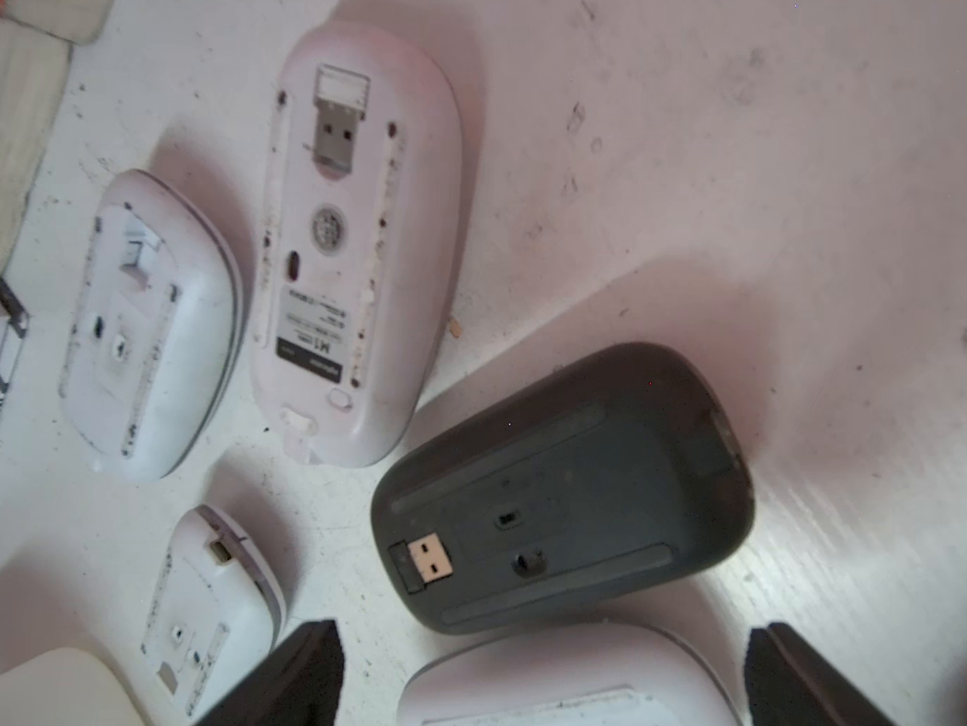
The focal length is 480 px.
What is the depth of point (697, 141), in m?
0.110
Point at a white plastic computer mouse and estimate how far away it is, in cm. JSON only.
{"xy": [587, 712], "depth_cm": 13.2}
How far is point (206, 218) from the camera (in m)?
0.160
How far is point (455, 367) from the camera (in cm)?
15.2
